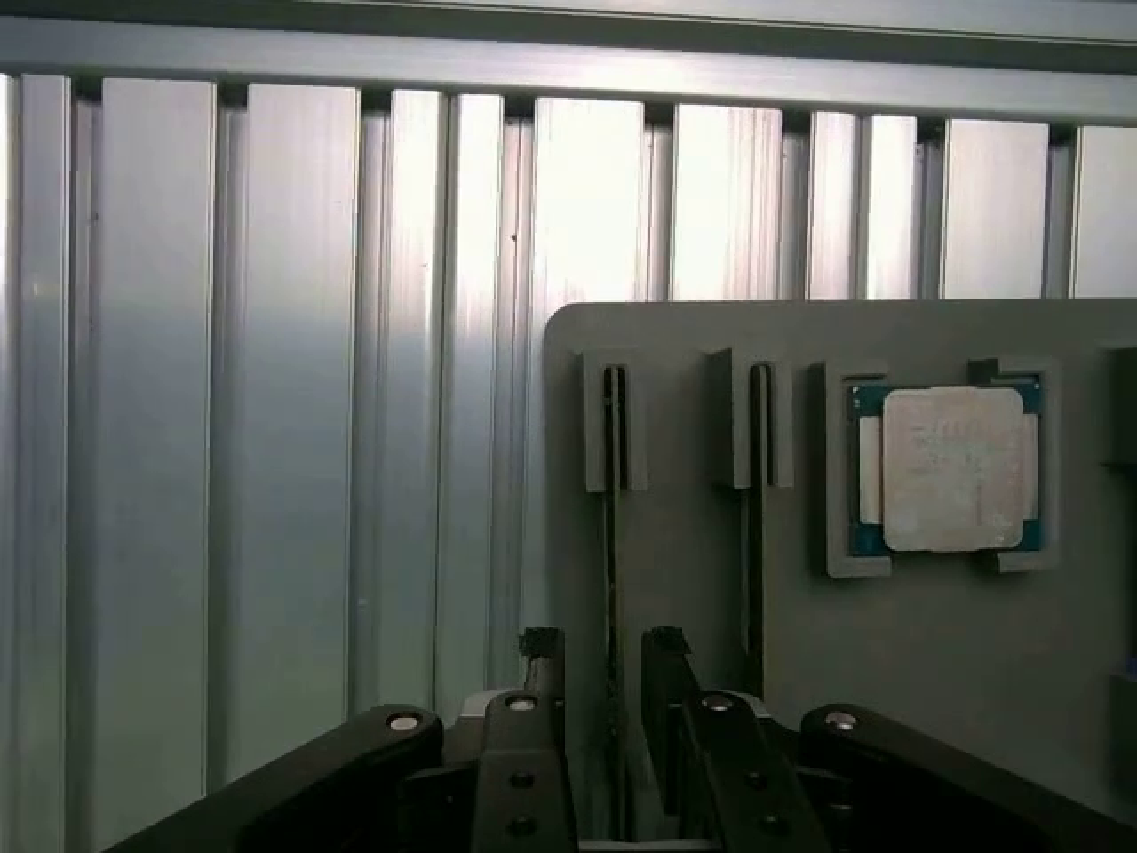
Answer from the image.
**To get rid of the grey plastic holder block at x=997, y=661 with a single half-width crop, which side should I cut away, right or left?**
Right

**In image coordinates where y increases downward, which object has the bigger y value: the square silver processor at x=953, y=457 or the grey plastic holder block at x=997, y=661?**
The grey plastic holder block

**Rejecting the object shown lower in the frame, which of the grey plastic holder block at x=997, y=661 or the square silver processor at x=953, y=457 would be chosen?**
The square silver processor

